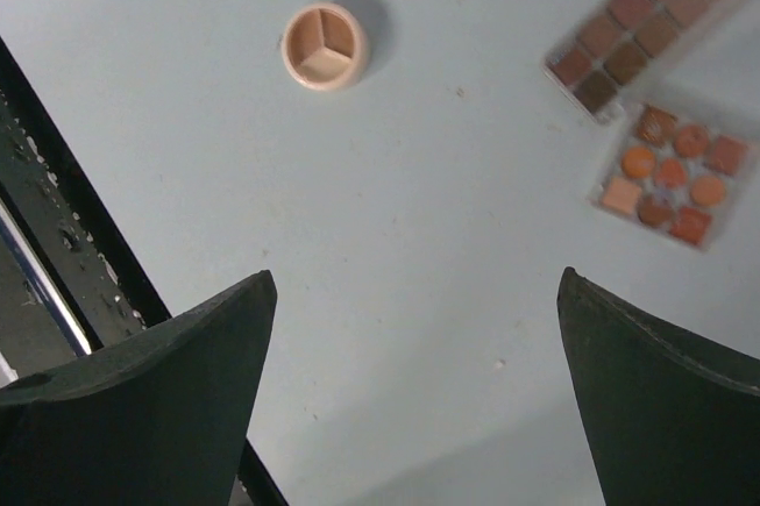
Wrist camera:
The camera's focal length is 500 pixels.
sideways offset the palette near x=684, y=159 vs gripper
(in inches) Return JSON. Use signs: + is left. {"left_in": -5.9}
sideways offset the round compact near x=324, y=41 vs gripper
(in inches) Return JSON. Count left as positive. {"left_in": 2.1}
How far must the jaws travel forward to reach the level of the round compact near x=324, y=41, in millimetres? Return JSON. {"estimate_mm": 185}
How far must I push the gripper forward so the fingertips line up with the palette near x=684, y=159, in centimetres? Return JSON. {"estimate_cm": 12.4}
